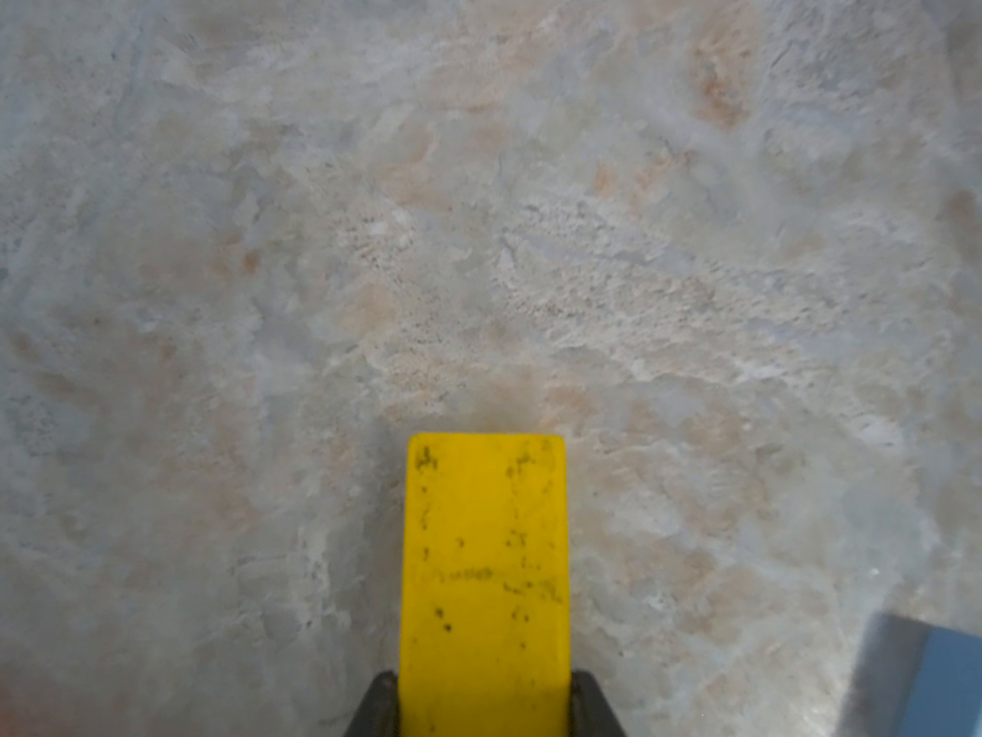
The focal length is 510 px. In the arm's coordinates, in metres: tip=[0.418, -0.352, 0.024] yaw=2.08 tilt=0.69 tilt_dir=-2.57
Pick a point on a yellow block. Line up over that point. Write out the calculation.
Yellow block: pixel (486, 555)
Going straight down, the gripper lands at: (486, 693)
Gap right in the image ~ 0.001 m
Gap up in the image ~ 0.024 m
Image right, in the arm's axes = (cos(yaw), sin(yaw)) = (cos(2.08), sin(2.08)) = (-0.487, 0.873)
Image up, in the arm's axes = (-sin(yaw), cos(yaw)) = (-0.873, -0.487)
Move = gap right * image right + gap up * image up = 0.001 * (-0.487, 0.873) + 0.024 * (-0.873, -0.487) = (-0.021, -0.011) m
Goal = tip + move = (0.418, -0.352) + (-0.021, -0.011) = (0.397, -0.363) m
Length of the move = sqrt((-0.021)**2 + (-0.011)**2) = 0.024 m
Already lined up (within 0.02 m)? 0.024 >= 0.02, so no
